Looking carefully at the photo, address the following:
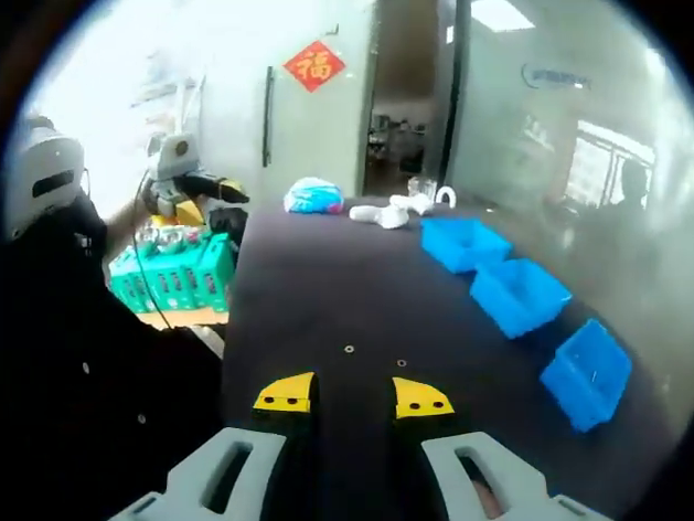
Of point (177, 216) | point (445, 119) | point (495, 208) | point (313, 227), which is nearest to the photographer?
point (177, 216)

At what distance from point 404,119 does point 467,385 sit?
59.63 inches

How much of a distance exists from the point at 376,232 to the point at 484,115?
22.78 inches

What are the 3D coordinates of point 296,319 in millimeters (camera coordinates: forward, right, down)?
(267, -61, 70)

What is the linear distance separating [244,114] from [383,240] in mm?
1537

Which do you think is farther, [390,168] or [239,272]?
[390,168]

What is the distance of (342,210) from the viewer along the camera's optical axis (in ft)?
1.97

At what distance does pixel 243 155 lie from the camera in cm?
147.2

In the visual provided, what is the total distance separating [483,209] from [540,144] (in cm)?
30.8

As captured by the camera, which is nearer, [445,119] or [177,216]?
[177,216]

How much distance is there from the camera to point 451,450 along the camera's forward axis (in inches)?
1.79

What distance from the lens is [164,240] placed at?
1117mm

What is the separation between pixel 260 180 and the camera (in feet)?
5.25

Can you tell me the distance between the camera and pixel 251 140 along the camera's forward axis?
1427mm

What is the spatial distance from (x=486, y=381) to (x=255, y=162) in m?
1.78

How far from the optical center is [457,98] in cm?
64.1

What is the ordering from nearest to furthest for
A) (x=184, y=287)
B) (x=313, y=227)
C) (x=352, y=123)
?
1. (x=313, y=227)
2. (x=184, y=287)
3. (x=352, y=123)

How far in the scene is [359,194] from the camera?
70.37 inches

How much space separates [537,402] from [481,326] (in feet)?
0.44

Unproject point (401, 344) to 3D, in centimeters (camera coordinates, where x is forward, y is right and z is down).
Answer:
(24.4, 6.0, 9.4)

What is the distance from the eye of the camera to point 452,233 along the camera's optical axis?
0.46 metres

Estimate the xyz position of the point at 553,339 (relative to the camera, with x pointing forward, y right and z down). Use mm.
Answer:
(239, 316, 120)

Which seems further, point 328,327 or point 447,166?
point 447,166
